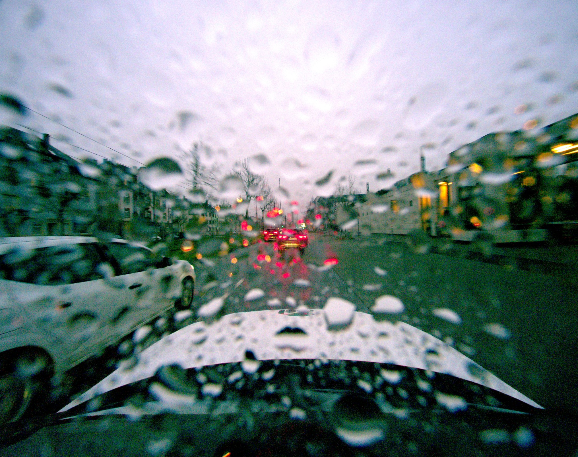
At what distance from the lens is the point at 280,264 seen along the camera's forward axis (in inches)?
486

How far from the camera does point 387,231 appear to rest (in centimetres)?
2924

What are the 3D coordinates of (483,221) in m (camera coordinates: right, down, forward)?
(9.88, -0.29, 11.20)

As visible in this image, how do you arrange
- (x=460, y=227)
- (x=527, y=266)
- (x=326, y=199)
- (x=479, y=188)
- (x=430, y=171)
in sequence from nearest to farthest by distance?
(x=527, y=266), (x=479, y=188), (x=460, y=227), (x=430, y=171), (x=326, y=199)

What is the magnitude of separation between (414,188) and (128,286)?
24.8 m

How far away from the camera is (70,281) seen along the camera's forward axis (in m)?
2.08

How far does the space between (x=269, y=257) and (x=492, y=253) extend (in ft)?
32.3

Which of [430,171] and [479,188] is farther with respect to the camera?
[430,171]

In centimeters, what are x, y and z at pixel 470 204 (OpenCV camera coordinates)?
(969, -122, 1178)

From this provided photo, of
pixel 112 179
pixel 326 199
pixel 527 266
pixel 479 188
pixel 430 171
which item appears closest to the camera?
pixel 527 266

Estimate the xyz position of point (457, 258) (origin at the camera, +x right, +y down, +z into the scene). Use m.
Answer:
(6.08, 1.14, 8.00)

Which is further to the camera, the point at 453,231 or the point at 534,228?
the point at 453,231

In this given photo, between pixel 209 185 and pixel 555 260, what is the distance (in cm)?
1620

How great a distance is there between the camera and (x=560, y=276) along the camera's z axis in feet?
16.5

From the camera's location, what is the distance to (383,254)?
1053 centimetres

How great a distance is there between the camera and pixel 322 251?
46.3 feet

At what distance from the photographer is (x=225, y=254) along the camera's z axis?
13250 millimetres

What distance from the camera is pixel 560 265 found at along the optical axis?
6111mm

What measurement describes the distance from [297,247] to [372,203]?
86.3 ft

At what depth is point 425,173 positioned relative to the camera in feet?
71.6

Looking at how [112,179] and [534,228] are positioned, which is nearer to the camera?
[534,228]

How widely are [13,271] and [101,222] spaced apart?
59238 mm

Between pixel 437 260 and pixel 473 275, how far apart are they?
2450mm
